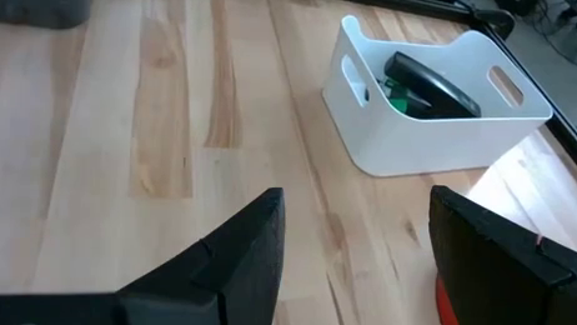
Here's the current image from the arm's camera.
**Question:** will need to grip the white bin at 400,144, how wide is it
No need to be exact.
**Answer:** That'd be about 21 centimetres.

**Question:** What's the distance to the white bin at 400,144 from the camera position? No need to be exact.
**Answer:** About 33 centimetres.

